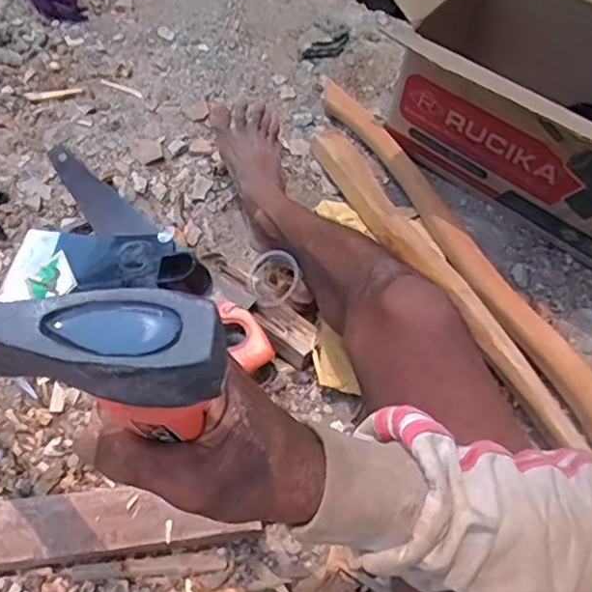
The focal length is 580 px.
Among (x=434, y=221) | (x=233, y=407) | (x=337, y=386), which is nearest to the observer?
(x=233, y=407)

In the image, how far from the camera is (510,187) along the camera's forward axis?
0.868 metres

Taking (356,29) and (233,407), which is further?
(356,29)

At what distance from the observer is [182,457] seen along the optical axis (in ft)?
0.850

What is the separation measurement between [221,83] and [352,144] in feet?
0.867

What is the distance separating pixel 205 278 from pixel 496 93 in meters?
0.441

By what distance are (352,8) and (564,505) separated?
1005mm

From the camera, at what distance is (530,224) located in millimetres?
895

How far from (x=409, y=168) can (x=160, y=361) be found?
77.9 centimetres

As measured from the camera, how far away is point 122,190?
86.8 cm

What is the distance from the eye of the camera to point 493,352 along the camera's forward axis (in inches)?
29.21

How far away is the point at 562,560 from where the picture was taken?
1.077 ft

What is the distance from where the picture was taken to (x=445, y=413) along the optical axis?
444mm

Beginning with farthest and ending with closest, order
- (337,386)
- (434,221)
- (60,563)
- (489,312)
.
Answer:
(434,221), (489,312), (337,386), (60,563)

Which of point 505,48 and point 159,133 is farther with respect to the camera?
point 505,48

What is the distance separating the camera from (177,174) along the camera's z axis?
35.36 inches

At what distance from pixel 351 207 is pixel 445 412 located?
1.559 feet

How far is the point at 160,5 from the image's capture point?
3.515 feet

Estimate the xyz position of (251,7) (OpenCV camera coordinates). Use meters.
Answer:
(-0.085, -0.555, 1.078)

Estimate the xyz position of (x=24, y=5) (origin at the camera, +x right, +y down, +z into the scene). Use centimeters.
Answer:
(-51.0, -54.7, 102.2)

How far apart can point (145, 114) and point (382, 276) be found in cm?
63.2

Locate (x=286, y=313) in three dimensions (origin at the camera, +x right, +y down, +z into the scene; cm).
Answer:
(-1.3, 2.2, 74.1)

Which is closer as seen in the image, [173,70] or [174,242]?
[174,242]
